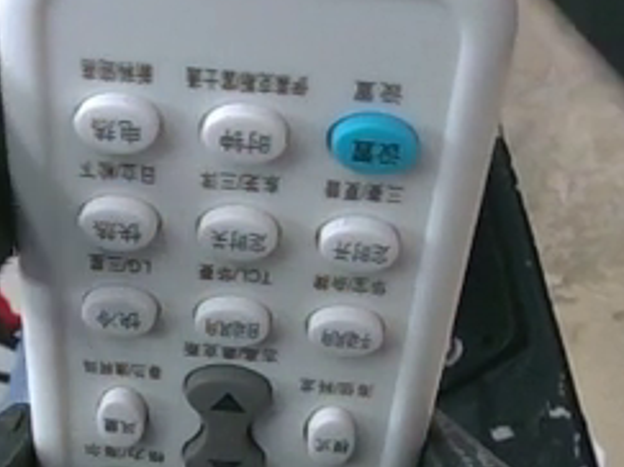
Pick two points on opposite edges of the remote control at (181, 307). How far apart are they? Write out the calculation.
Real size: about 4.7 cm
Endpoints: (23, 293), (450, 332)
Size in pixels = sqrt((450 - 23)^2 + (332 - 293)^2) = 429 px
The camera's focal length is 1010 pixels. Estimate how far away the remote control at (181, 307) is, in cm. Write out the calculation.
Depth = focal length * real size / size in pixels = 1010 * 4.7 / 429 = 11.1 cm
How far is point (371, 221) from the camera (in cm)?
10.4
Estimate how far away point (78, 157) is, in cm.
10.2
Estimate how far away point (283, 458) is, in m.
0.124
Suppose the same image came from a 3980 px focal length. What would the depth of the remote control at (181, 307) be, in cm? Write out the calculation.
Depth = focal length * real size / size in pixels = 3980 * 4.7 / 429 = 43.6 cm
